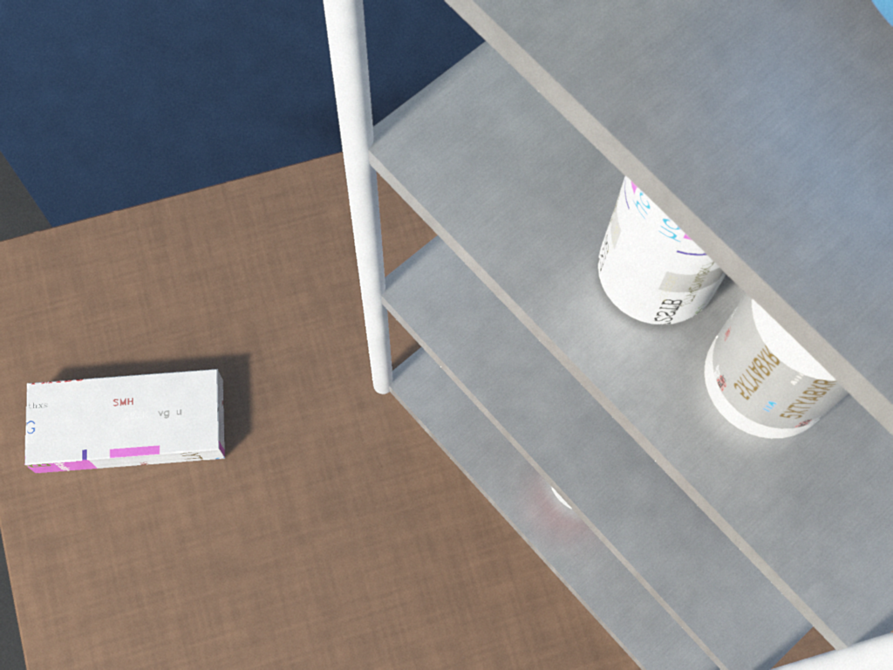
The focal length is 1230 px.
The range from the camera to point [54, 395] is 35.0 in.
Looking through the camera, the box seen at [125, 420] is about 34.8 in away.
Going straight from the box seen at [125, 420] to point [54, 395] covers 2.2 in.
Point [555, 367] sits 28.5 in from the camera.
